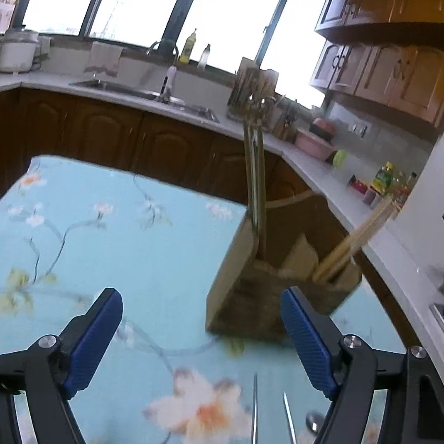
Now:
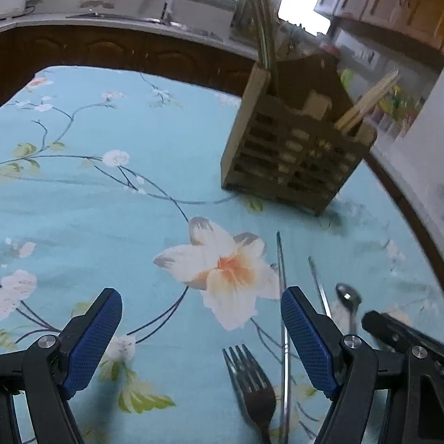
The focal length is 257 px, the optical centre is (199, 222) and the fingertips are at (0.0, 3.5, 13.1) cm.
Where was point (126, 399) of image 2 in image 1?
out of view
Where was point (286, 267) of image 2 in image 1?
[260, 408]
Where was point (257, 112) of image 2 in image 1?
[242, 278]
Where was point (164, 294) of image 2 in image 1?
[149, 439]
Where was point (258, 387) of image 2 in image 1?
out of view
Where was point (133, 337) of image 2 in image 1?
out of view
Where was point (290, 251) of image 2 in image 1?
[266, 391]
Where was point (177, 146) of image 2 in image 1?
[165, 283]
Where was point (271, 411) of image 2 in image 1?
out of view
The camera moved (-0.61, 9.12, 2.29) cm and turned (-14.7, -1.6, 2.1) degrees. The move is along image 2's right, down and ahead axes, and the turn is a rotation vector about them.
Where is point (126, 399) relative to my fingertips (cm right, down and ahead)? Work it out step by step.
In image 1: out of view, so can't triangulate
Depth ≈ 12.3 cm
Right of the camera ≈ -4.3 cm
Down from the camera ≈ 10.6 cm
Offset = (right, down, depth) - fingertips = (-4.3, 10.6, 12.3) - (0.0, 3.5, 13.1) = (-4.3, 7.1, -0.8) cm
Between the fingers? no
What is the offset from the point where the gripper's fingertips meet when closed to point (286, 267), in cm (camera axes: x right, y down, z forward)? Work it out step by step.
In image 1: (260, 408)
Lens distortion: too large to triangulate
Depth ≈ 23.3 cm
Right of the camera ≈ 8.3 cm
Down from the camera ≈ 4.2 cm
Offset = (right, down, depth) - fingertips = (8.3, 4.2, 23.3) - (0.0, 3.5, 13.1) = (8.3, 0.7, 10.2) cm
Between the fingers? no
